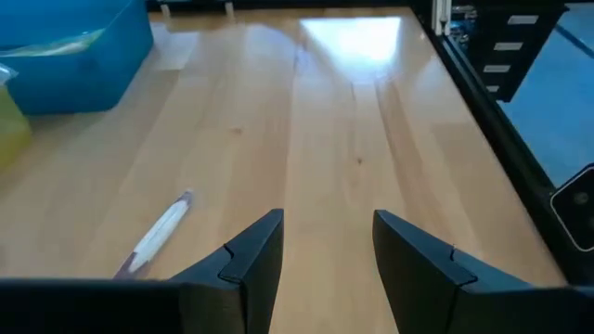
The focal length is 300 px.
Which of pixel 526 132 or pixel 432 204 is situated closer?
pixel 432 204

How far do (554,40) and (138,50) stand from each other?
282.8cm

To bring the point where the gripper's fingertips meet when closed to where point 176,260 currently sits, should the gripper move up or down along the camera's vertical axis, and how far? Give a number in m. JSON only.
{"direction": "down", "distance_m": 0.044}

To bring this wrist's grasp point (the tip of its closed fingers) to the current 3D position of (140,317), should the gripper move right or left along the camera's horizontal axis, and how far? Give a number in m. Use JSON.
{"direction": "left", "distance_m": 0.029}

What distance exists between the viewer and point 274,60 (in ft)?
1.280

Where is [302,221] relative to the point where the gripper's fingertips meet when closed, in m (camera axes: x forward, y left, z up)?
(0.118, 0.008, -0.020)

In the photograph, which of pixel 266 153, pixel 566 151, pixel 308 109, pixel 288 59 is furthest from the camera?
pixel 566 151

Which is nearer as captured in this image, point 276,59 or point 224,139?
point 224,139

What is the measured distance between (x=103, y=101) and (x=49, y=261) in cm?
18.0

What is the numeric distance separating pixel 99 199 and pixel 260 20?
0.365 meters

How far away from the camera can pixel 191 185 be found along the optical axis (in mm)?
254

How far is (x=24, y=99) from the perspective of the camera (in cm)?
30.5

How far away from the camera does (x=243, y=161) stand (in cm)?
27.0

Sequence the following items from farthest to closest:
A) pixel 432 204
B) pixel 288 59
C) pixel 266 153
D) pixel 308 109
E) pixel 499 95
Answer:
pixel 499 95, pixel 288 59, pixel 308 109, pixel 266 153, pixel 432 204

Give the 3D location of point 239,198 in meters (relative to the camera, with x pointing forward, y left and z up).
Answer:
(0.244, 0.048, -0.023)

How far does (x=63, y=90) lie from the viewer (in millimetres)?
302

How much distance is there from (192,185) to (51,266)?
0.109 meters

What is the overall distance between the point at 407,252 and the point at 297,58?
35.8 centimetres

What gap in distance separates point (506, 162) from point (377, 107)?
0.427ft

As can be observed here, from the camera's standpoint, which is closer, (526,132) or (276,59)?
(276,59)

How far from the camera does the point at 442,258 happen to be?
2.71 inches

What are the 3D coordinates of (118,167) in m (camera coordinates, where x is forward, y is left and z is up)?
(0.270, 0.164, 0.002)

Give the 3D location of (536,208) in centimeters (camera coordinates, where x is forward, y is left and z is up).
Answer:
(22.9, -18.3, -2.9)

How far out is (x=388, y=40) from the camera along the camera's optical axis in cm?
42.4

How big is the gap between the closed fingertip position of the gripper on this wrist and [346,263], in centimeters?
10.6

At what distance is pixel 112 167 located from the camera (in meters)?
0.270

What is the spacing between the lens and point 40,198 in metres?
0.248
